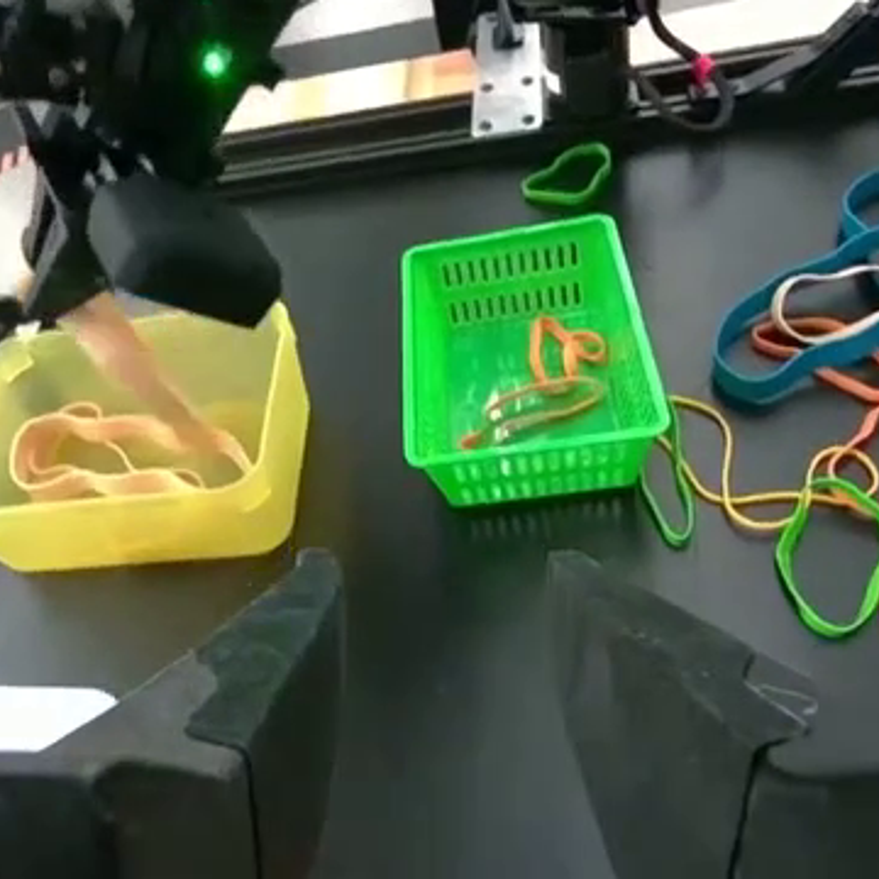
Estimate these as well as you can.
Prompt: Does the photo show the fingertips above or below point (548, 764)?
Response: above

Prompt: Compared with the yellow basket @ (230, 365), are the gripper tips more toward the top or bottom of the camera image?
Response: bottom

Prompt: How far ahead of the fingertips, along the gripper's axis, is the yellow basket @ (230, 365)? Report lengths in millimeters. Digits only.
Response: 345

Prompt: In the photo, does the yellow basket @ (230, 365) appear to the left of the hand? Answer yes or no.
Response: yes

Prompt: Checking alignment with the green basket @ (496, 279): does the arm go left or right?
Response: right

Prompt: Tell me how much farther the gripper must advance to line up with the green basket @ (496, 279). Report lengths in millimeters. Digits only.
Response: 354

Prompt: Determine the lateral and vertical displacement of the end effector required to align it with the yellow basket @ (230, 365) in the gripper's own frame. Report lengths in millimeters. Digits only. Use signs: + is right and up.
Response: [-94, -55]

